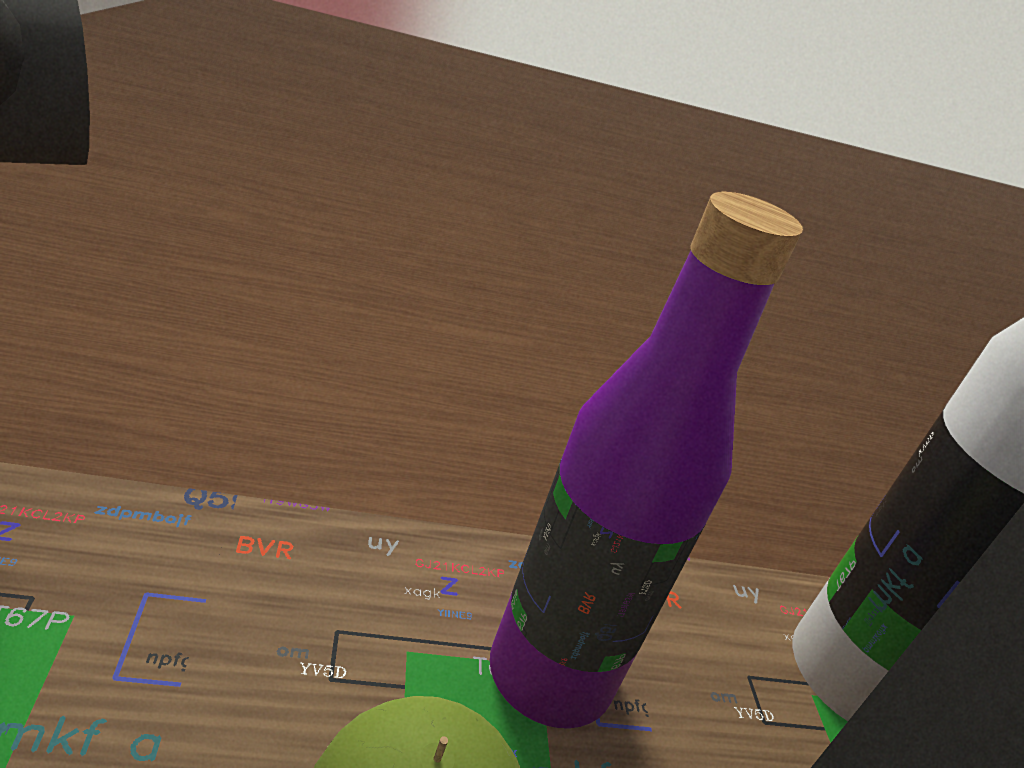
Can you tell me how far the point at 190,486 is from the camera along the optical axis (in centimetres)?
138.7

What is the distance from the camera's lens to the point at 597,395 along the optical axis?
1.003ft

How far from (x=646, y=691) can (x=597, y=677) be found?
0.190ft

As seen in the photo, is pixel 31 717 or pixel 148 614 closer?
pixel 31 717

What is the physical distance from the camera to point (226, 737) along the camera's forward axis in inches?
12.69

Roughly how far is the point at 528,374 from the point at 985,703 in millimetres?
1740

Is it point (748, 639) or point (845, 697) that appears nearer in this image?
point (845, 697)

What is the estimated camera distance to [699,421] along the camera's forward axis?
0.28 meters

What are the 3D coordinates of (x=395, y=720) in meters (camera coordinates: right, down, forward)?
(-0.038, 0.110, 0.273)

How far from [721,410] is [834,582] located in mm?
179

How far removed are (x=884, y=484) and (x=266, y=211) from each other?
1700 mm

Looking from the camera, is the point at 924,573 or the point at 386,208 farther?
the point at 386,208

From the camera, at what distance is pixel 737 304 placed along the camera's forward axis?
26.2 centimetres

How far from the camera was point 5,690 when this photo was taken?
31.6 centimetres

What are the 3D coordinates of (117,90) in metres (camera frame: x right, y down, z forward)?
(-1.259, -0.937, 2.675)

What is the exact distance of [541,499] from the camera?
1.58 metres

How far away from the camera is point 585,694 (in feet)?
1.15

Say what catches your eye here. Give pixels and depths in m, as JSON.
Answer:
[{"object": "bottle", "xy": [639, 477], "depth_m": 0.286}]
